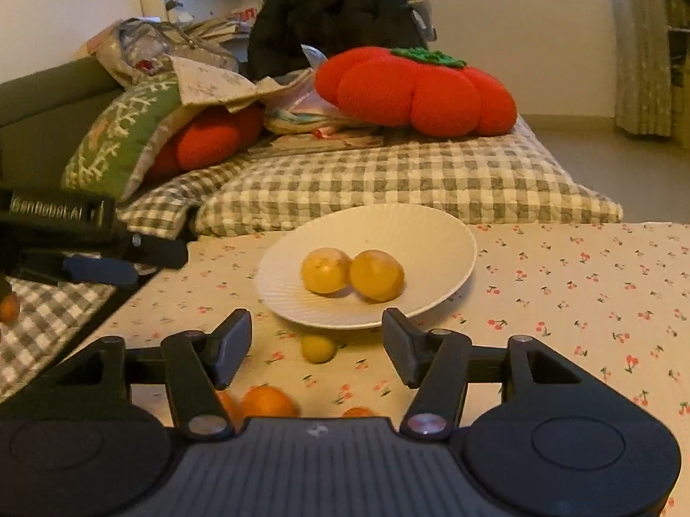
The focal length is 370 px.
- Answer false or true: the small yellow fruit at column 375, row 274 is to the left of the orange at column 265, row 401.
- False.
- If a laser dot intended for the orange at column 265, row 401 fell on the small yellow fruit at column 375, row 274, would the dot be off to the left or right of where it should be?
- Right.
